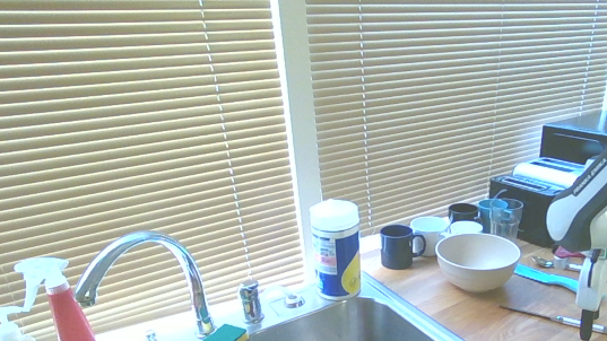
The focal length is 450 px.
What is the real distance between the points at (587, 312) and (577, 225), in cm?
24.6
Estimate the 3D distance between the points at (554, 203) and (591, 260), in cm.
13.5
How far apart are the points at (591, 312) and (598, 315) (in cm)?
12.0
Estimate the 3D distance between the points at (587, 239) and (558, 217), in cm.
5.2
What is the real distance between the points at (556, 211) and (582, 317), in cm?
26.0
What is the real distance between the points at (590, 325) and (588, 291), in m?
0.105
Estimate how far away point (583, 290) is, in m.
0.765
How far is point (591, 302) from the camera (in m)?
0.763
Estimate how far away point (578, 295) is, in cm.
77.3
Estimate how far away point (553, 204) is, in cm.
70.3
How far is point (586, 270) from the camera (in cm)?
76.1
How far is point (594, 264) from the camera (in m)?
0.749
